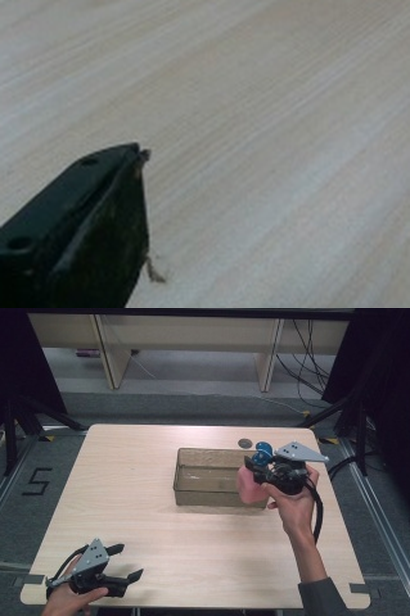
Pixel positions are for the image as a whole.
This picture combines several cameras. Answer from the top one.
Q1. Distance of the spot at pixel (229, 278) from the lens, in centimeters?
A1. 14.9

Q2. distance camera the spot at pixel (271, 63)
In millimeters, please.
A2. 202

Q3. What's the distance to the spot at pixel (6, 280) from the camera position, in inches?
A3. 2.7

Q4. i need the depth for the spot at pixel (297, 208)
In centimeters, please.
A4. 16.1

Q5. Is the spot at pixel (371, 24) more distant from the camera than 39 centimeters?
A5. no

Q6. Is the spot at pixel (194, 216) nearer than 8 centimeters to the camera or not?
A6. no

